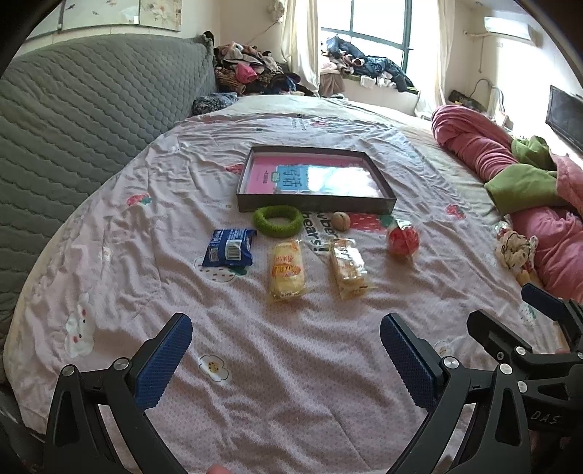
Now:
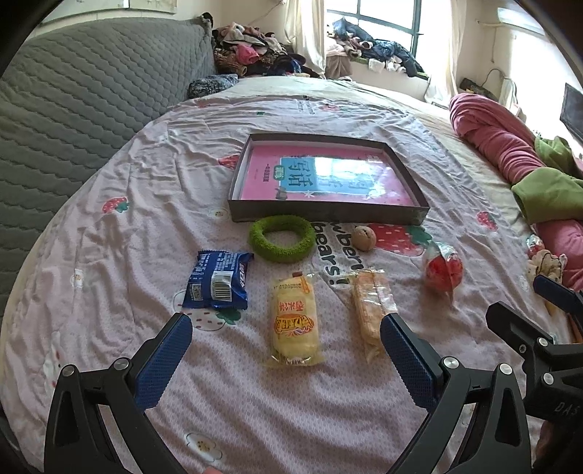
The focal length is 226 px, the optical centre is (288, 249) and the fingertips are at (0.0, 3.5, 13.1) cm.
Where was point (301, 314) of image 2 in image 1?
[291, 264]
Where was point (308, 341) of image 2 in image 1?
[296, 280]
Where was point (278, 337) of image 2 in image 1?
[274, 279]
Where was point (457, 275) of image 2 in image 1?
[413, 240]
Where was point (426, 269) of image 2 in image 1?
[388, 240]
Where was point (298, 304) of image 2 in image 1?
[289, 257]
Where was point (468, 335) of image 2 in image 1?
[431, 292]
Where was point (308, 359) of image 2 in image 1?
[296, 292]
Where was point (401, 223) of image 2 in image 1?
[373, 213]
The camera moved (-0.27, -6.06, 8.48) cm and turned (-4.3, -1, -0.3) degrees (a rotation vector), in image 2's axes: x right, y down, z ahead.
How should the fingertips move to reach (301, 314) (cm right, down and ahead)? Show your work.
In image 1: (291, 264)
Lens distortion: small
Without the rotation = (291, 264) rotated by (4.3, 1, 0.3) degrees = (295, 247)
Disparity in y = 247 - 314 = -67 px
Pixels from centre = 247 - 249 = -2 px
Depth = (focal length · move down - pixels from centre · move ahead) / disparity = (226 · (-6.06) - (-2) · 8.48) / (-67) = (-1369.56 - (-16.96)) / (-67) = -1352.6 / (-67) = 20.2 cm
Right of the camera ≈ 1.2 cm
Down from the camera ≈ 6.0 cm
From the fingertips = (right, down, depth) - fingertips = (1.2, 6.0, 20.2) - (0.0, 3.5, 13.1) = (1.2, 2.5, 7.1) cm
Is that point where the fingertips would close? no
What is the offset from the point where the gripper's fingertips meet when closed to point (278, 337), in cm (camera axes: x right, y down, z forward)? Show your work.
In image 1: (274, 279)
Lens distortion: too large to triangulate
Estimated depth ≈ 18.2 cm
Right of the camera ≈ -0.8 cm
Down from the camera ≈ 7.5 cm
From the fingertips = (right, down, depth) - fingertips = (-0.8, 7.5, 18.2) - (0.0, 3.5, 13.1) = (-0.8, 4.0, 5.1) cm
Is that point where the fingertips would close? no
